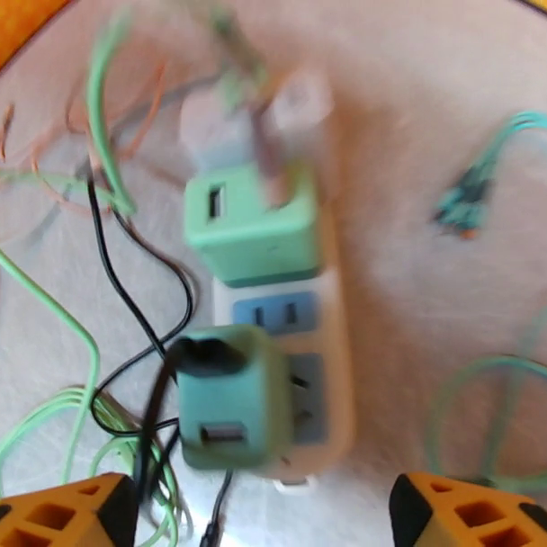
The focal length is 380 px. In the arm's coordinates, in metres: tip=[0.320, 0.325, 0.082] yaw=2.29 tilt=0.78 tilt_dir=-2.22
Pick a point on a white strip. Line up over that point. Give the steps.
White strip: at (331, 361)
Where the gripper would land: (293, 459)
Offset right in the picture: about 0.015 m
Offset up in the picture: about 0.036 m
Picture right, in the arm's axes = (cos(yaw), sin(yaw)) = (cos(2.29), sin(2.29)) = (-0.659, 0.752)
Picture up, in the arm's axes = (-sin(yaw), cos(yaw)) = (-0.752, -0.659)
Move = offset right * picture right + offset up * picture up = 0.015 * (-0.659, 0.752) + 0.036 * (-0.752, -0.659) = (-0.037, -0.012) m
Target = tip + move = (0.320, 0.325) + (-0.037, -0.012) = (0.283, 0.313) m
Length of the move = sqrt((-0.037)^2 + (-0.012)^2) = 0.039 m
Lined up already (within 0.02 m)? 0.039 >= 0.02, so no
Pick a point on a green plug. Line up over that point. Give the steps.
Green plug: at (234, 408)
Where the gripper would land: (293, 459)
Offset right in the picture: about -0.008 m
Offset up in the picture: about 0.020 m
Picture right, in the arm's axes = (cos(yaw), sin(yaw)) = (cos(2.29), sin(2.29)) = (-0.659, 0.752)
Picture up, in the arm's axes = (-sin(yaw), cos(yaw)) = (-0.752, -0.659)
Move = offset right * picture right + offset up * picture up = -0.008 * (-0.659, 0.752) + 0.020 * (-0.752, -0.659) = (-0.010, -0.019) m
Target = tip + move = (0.320, 0.325) + (-0.010, -0.019) = (0.310, 0.306) m
Length of the move = sqrt((-0.010)^2 + (-0.019)^2) = 0.021 m
Lined up already (within 0.02 m)? 0.021 >= 0.02, so no
